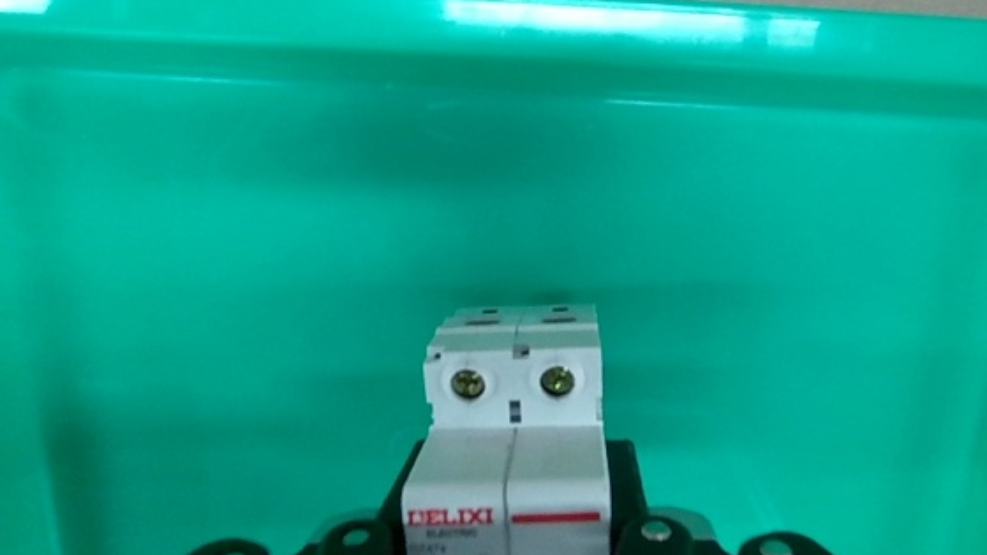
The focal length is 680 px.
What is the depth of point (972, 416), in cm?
19.9
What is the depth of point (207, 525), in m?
0.212
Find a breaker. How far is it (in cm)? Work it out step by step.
Pixel: (506, 490)
Edge pixels: (409, 476), (608, 476)
Size in pixels = 608 - 409 = 199 px
Real size ≈ 3.6 cm
Distance = focal length · real size / size in pixels = 680 · 3.6 / 199 = 12.3 cm
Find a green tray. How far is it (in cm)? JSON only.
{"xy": [839, 226], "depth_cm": 18.6}
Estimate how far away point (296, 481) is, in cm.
20.8
